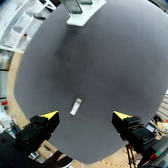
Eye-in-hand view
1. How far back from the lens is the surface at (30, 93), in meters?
In this image, the depth of the surface at (30, 93) is roughly 0.269 meters.
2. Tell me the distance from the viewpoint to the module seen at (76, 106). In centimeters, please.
Along the camera's viewing axis, the module seen at (76, 106) is 20.6 centimeters out.
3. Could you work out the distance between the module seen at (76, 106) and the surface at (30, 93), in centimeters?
The module seen at (76, 106) and the surface at (30, 93) are 23.3 centimeters apart.
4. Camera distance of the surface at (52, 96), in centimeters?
The camera sees the surface at (52, 96) at a depth of 23.4 centimeters.
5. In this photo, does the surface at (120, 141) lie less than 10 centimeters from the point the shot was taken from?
Nope
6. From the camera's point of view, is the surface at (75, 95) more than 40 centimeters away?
Nope
